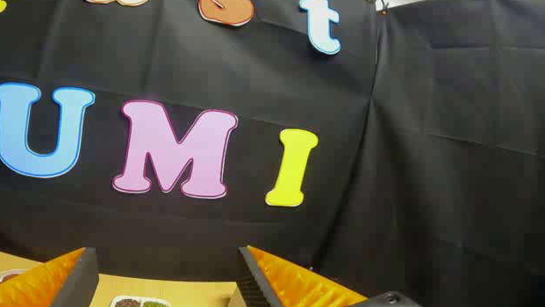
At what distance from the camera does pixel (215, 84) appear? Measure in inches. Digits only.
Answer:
33.2
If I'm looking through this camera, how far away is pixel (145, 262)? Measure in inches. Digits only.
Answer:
32.2
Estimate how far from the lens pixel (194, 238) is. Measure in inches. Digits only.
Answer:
34.5
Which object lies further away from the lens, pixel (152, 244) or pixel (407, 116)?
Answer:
pixel (407, 116)
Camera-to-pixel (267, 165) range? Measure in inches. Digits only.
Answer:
37.5
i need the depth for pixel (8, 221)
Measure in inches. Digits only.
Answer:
23.6
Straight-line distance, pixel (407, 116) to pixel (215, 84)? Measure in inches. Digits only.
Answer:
29.9
